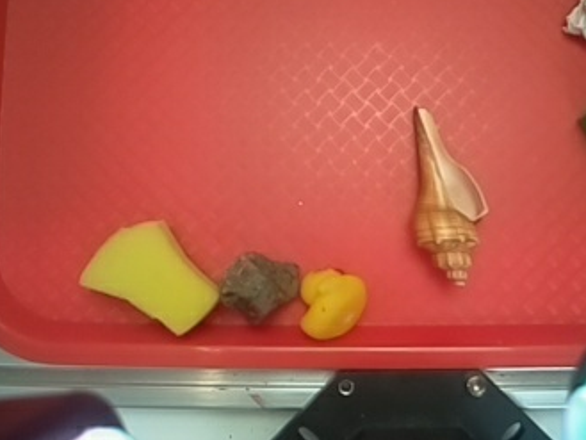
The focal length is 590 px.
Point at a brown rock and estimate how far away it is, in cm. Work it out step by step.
Pixel: (257, 285)
Opposite edges: (236, 260), (282, 307)
Size in the image = sqrt((282 - 236)**2 + (307 - 260)**2) = 66 px
Real size ~ 3.0 cm
Distance = focal length * real size / size in the image = 590 * 3.0 / 66 = 26.8 cm
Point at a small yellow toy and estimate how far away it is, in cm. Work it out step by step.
Pixel: (333, 303)
Opposite edges: (332, 340), (335, 270)
Size in the image = sqrt((335 - 332)**2 + (340 - 270)**2) = 70 px
Real size ~ 3.1 cm
Distance = focal length * real size / size in the image = 590 * 3.1 / 70 = 26.1 cm
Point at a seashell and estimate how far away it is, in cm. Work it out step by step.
Pixel: (446, 203)
Opposite edges: (417, 196), (481, 196)
Size in the image = 481 - 417 = 64 px
Real size ~ 3.0 cm
Distance = focal length * real size / size in the image = 590 * 3.0 / 64 = 27.7 cm
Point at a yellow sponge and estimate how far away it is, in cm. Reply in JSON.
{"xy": [150, 275], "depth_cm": 26.2}
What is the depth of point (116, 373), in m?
0.28
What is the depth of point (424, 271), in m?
0.28
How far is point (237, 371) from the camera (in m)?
0.28
